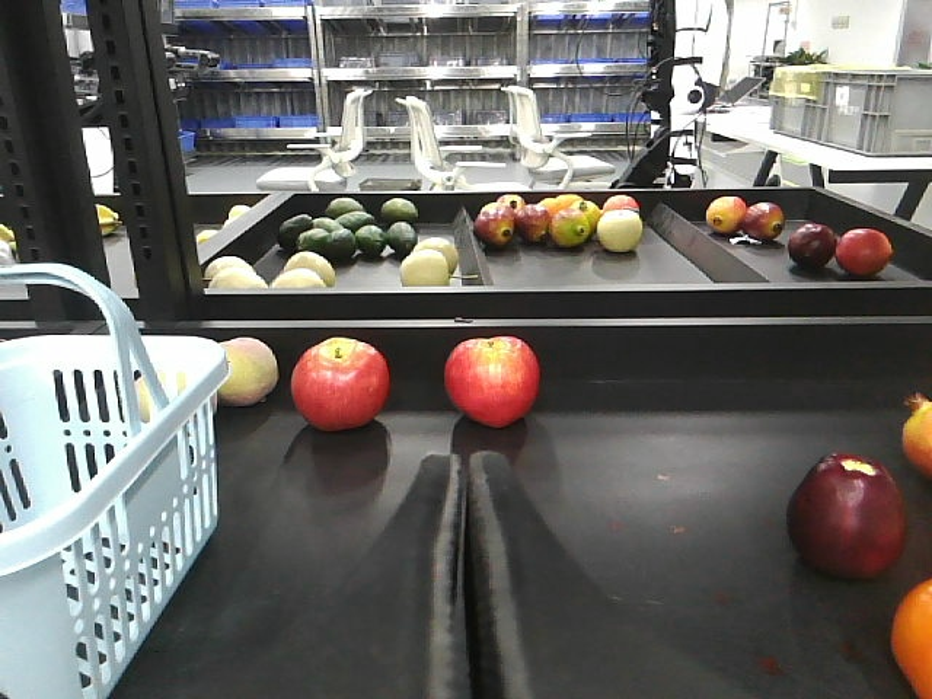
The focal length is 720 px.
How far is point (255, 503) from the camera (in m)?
0.618
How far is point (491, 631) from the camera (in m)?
0.069
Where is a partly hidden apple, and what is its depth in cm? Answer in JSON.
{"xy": [862, 251], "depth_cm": 113.5}
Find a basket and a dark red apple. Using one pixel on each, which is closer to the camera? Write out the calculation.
Basket: pixel (108, 484), depth: about 37.8 cm
Dark red apple: pixel (846, 513), depth: about 49.0 cm
Depths: 37.8 < 49.0
Closer to the camera: basket
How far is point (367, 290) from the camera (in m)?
0.932
